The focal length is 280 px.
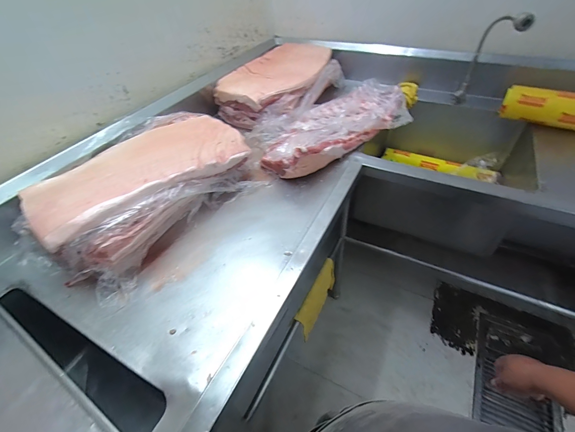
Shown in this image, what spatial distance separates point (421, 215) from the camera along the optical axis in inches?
43.02

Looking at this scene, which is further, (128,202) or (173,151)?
(173,151)

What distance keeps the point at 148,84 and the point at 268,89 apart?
1.306 feet

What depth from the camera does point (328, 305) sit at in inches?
57.16

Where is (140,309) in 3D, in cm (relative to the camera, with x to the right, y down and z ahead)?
(-31.0, 19.7, 59.8)

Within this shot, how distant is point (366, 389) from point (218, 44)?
155.7cm

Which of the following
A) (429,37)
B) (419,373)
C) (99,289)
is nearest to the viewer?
(99,289)

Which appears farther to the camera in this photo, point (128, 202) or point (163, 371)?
point (128, 202)

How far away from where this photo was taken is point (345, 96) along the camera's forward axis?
1.13 meters

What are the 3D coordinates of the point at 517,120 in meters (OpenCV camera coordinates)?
(0.839, -0.349, 1.034)

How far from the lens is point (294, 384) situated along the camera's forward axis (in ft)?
3.85

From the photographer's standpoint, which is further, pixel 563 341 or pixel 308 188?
pixel 563 341

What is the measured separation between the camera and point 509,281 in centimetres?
167.7

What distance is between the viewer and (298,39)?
135.0cm

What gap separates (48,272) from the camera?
641mm

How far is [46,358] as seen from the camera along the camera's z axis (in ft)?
1.64

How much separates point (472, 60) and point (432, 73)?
0.15 meters

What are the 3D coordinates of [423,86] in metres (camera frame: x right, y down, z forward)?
(0.583, -0.555, 1.219)

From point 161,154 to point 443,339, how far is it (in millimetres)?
1460

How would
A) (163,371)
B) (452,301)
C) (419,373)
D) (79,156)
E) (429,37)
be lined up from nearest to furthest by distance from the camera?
(163,371), (79,156), (429,37), (419,373), (452,301)

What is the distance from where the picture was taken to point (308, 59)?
3.816 ft

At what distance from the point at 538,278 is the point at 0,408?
7.080 feet

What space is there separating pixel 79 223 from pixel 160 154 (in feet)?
0.88
